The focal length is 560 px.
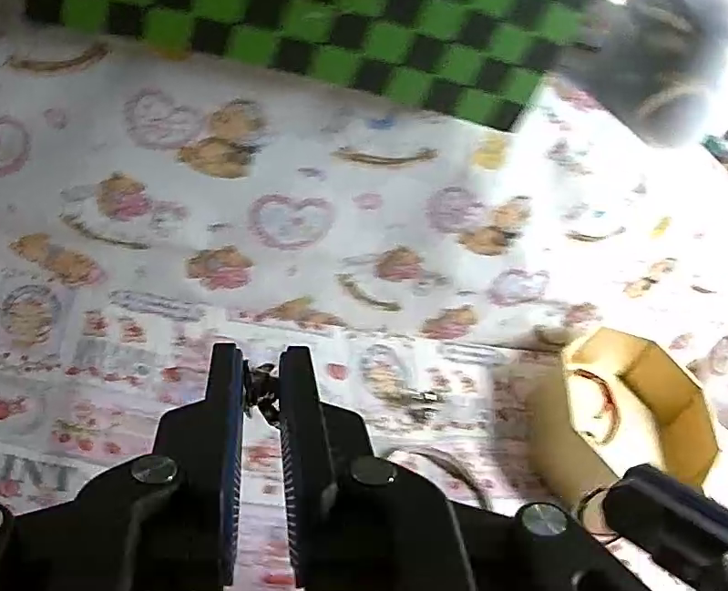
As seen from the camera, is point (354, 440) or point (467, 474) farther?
point (467, 474)

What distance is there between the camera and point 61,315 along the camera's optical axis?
0.746 feet

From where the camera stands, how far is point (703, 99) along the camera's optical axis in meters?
0.246

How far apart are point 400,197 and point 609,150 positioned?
104 mm

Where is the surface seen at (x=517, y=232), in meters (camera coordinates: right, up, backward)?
(0.075, 0.029, -0.266)

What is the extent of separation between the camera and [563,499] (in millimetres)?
273

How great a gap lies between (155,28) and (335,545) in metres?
0.145

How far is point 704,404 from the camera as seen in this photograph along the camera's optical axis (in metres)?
0.306

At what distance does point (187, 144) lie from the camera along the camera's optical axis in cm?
19.9

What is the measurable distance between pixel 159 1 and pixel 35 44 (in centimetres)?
5.9

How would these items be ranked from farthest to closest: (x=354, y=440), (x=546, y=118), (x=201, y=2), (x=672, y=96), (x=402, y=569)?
(x=672, y=96), (x=546, y=118), (x=201, y=2), (x=354, y=440), (x=402, y=569)

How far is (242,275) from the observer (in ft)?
0.854

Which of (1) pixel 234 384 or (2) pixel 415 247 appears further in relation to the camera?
(2) pixel 415 247

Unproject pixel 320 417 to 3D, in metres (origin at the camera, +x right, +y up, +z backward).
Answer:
(-0.007, -0.022, -0.099)

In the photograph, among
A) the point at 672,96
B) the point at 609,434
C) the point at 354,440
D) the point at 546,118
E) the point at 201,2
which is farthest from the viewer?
the point at 609,434

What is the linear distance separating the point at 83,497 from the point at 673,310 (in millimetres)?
385

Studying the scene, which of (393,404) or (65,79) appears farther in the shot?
(393,404)

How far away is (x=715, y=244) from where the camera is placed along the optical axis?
29.6cm

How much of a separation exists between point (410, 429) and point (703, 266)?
21.5 centimetres

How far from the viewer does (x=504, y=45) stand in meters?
0.167

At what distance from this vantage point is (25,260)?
0.751 feet

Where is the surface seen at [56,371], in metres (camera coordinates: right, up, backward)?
(-0.127, -0.036, -0.209)
